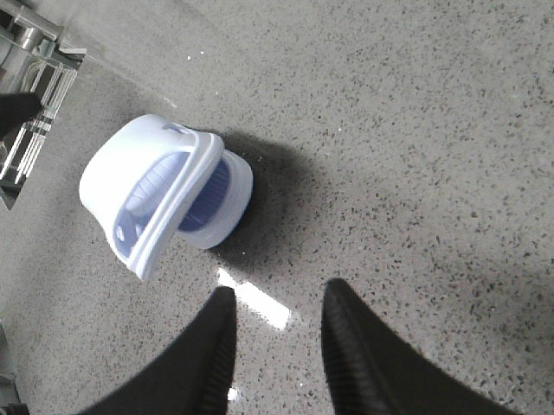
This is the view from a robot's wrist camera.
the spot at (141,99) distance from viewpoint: 56 centimetres.
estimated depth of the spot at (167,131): 30 centimetres.
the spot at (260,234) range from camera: 32 centimetres.
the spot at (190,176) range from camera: 26 centimetres.
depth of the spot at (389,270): 24 centimetres.
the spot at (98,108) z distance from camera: 67 centimetres.
